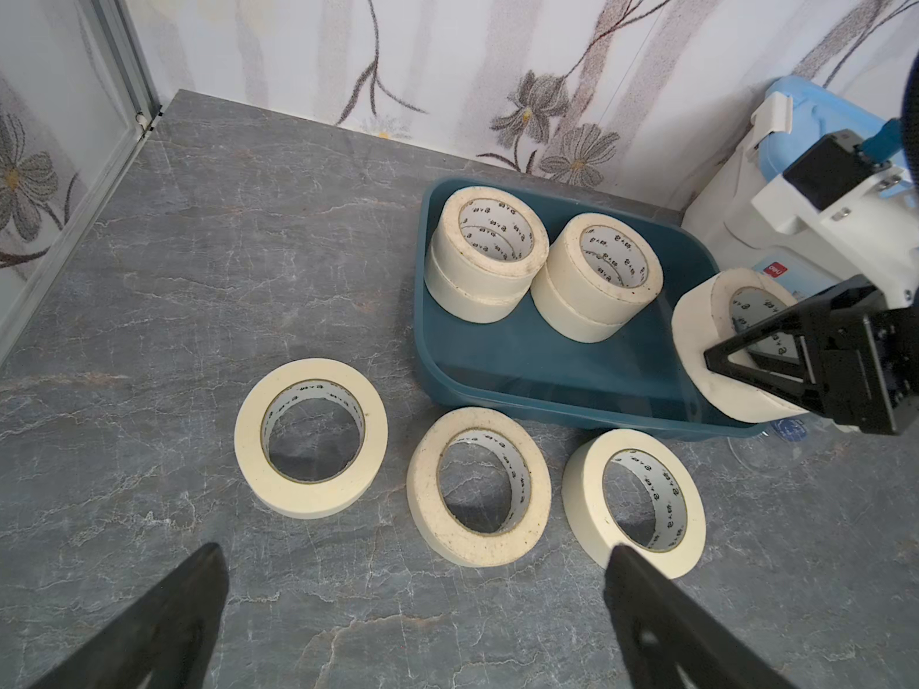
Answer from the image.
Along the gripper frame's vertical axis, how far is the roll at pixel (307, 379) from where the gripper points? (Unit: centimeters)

down by 8.2 cm

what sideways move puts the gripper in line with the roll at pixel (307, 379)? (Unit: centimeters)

left by 8.6 cm

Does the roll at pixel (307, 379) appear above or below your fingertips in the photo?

above

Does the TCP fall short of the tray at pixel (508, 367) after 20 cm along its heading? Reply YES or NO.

YES

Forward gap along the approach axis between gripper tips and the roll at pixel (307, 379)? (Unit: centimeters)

approximately 21.4 cm

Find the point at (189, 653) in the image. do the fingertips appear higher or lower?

higher

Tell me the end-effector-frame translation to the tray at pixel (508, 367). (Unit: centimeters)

right by 10.2 cm; down by 11.6 cm; forward by 29.3 cm

